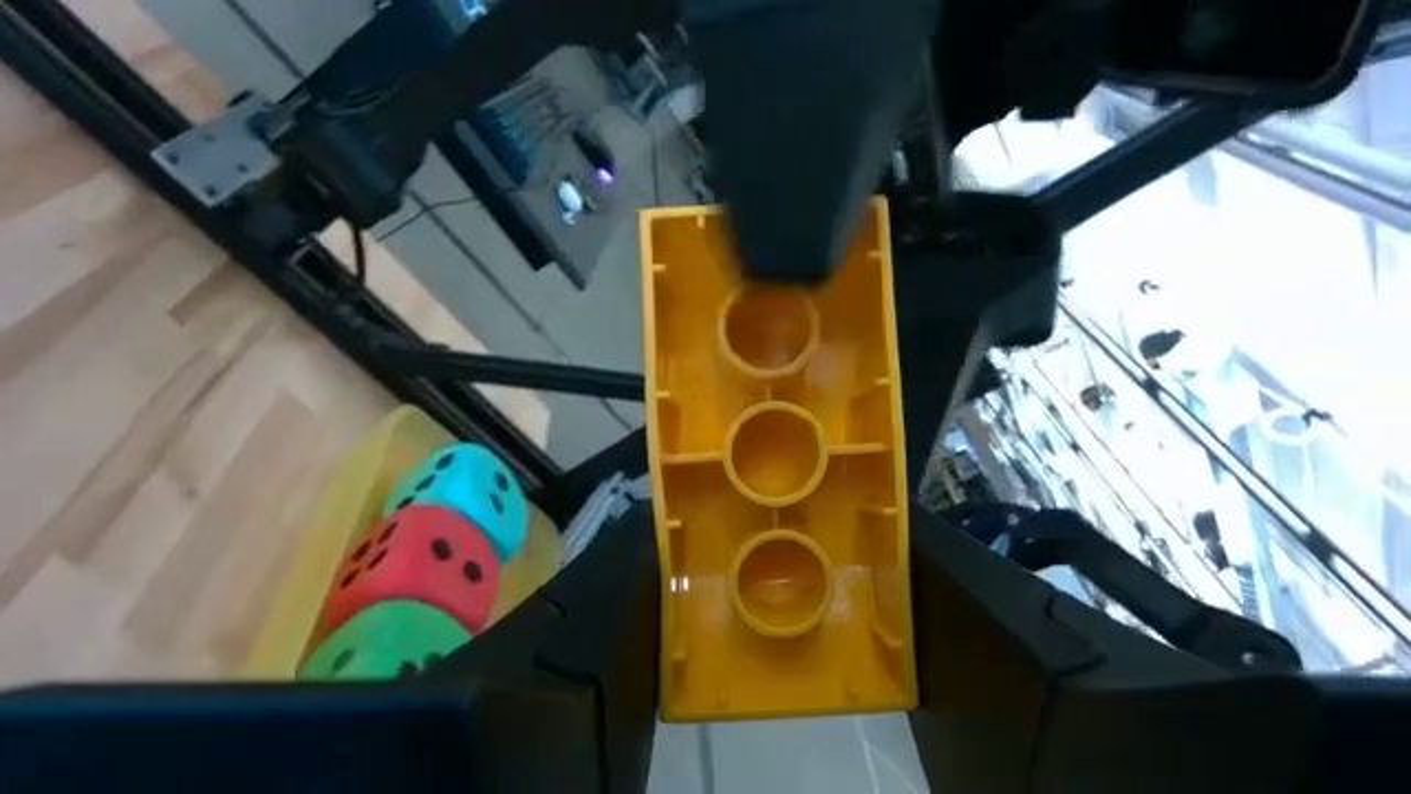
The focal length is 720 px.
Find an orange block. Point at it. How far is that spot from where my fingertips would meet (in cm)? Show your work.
Where the fingertips would meet: pixel (777, 529), depth ≈ 11.0 cm
Orange block: pixel (777, 448), depth ≈ 9.2 cm
Forward = object depth − fingertip depth = 9.2 − 11.0 = -1.8 cm
Right of the fingertips ≈ -0.2 cm
Down from the fingertips ≈ -1.3 cm
Straight-line distance = √(forward² + right² + down²) = √((-1.8)² + (-0.2)² + (-1.3)²) = 2.2 cm
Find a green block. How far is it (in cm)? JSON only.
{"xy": [400, 636], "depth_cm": 41.3}
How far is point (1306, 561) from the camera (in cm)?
380.7
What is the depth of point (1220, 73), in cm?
14.0
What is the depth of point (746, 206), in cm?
8.1
